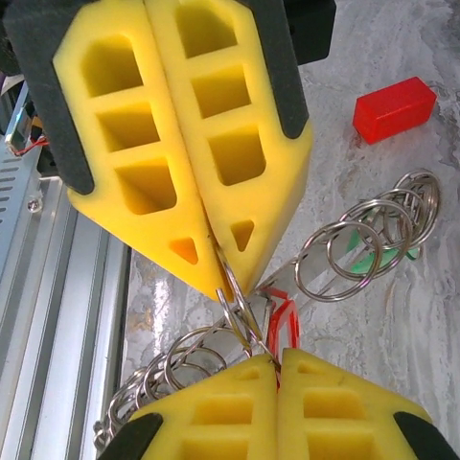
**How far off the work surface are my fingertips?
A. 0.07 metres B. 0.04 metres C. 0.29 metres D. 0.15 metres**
D.

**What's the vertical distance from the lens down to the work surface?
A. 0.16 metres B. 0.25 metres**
B.

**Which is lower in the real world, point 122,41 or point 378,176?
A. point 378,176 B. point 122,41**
A.

